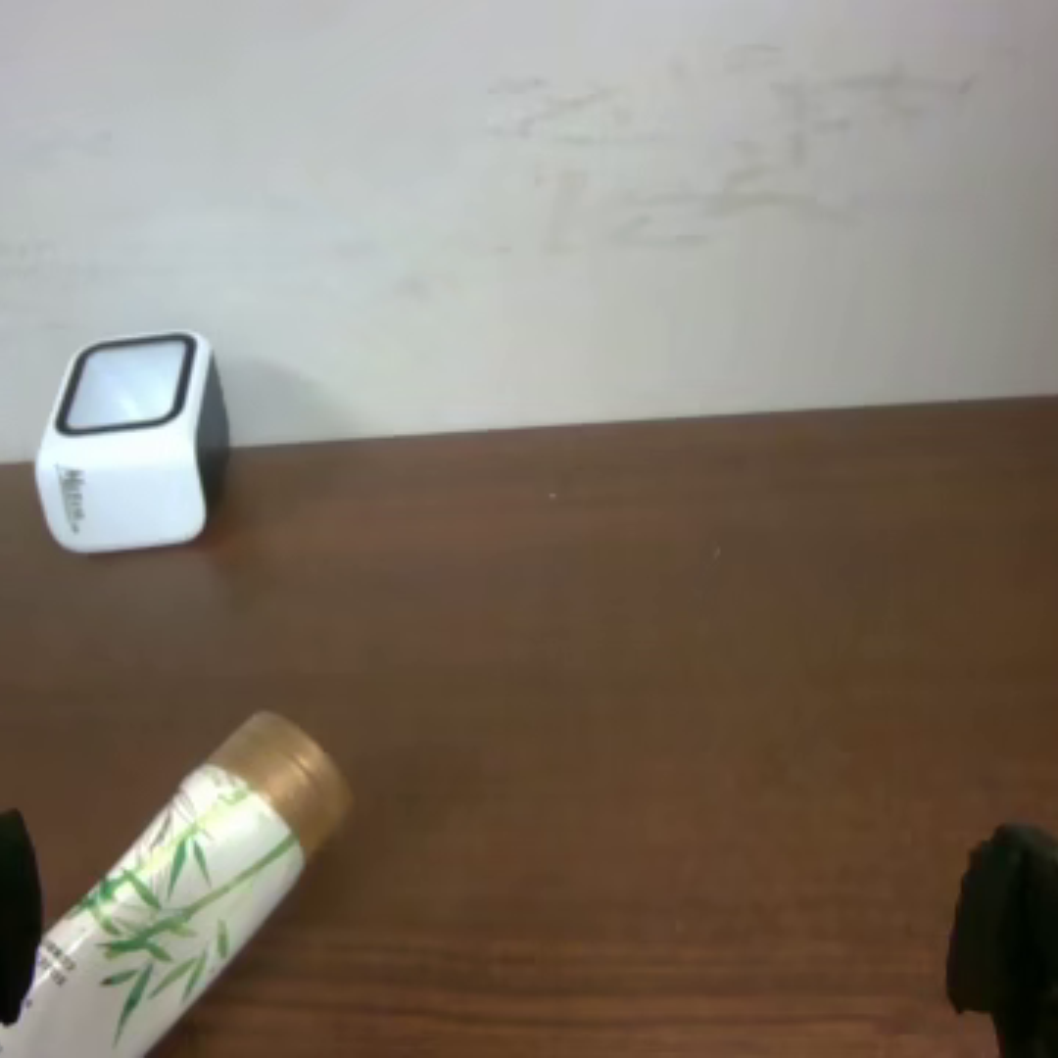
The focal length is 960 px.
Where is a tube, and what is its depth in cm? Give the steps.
Pixel: (139, 950)
Edges: (113, 869), (222, 968)
Apparent size = √((222 − 113)² + (968 − 869)²) = 147 px
Real size ≈ 4.3 cm
Distance from the camera = focal length × real size / apparent size = 960 × 4.3 / 147 = 28.1 cm
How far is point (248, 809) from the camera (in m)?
0.289
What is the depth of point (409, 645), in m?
0.433
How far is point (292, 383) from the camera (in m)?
0.633
